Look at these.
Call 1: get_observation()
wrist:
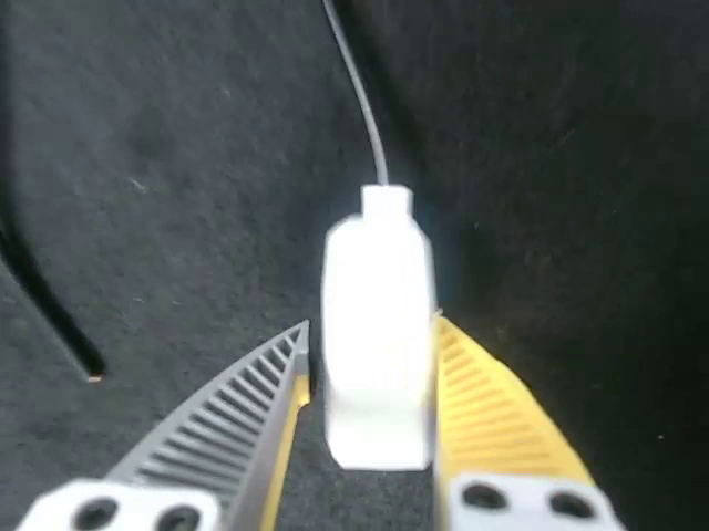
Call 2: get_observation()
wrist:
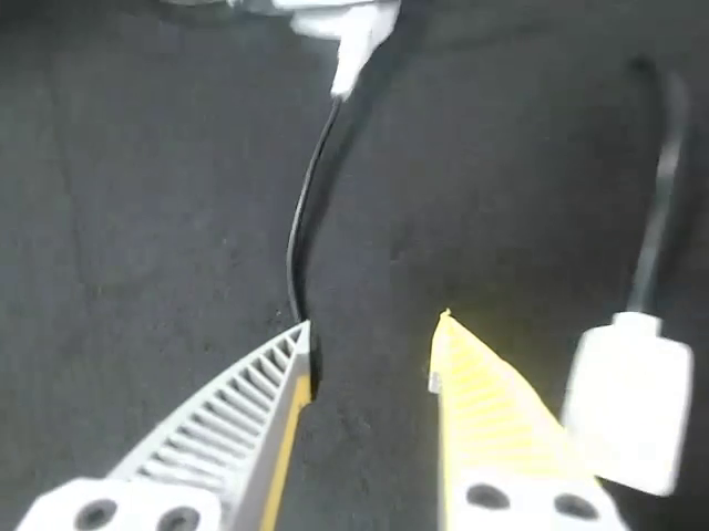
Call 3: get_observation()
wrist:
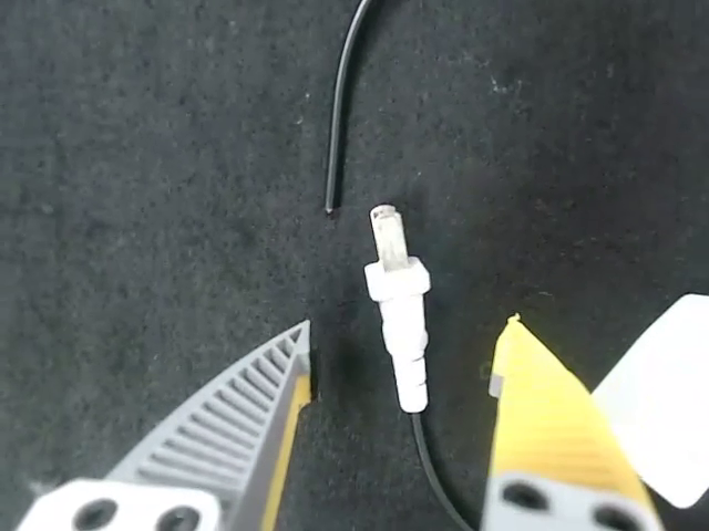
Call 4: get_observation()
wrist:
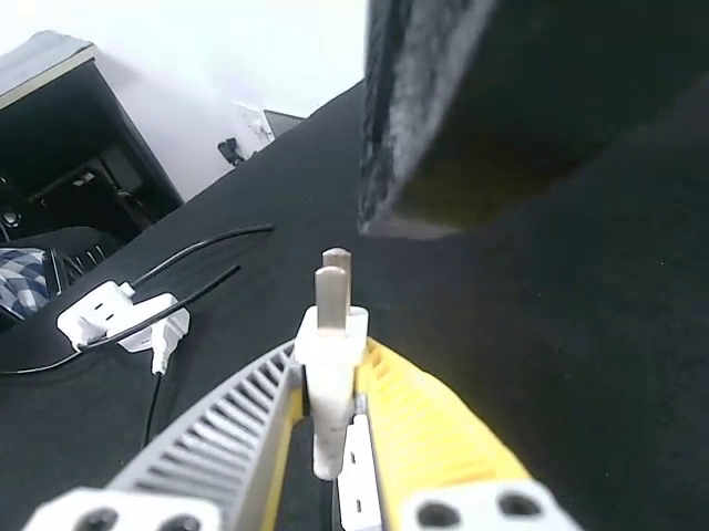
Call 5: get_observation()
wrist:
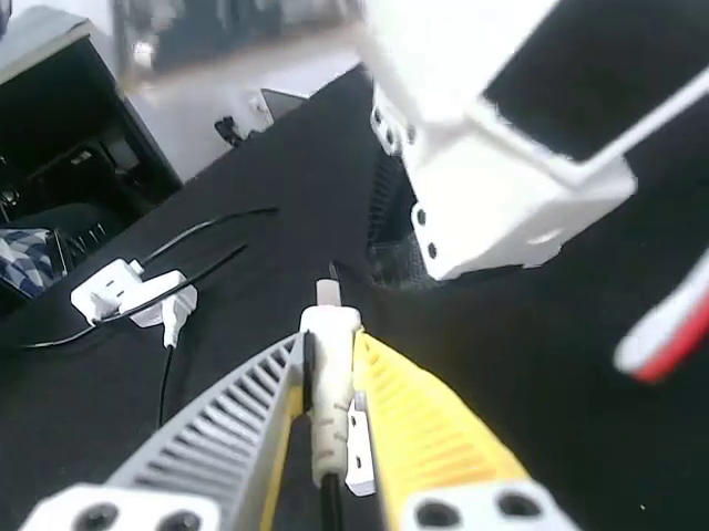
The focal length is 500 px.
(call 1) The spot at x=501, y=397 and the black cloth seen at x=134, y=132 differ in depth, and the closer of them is the spot at x=501, y=397.
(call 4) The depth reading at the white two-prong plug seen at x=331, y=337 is 0.113m.
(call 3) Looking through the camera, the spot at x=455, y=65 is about 0.137m away.
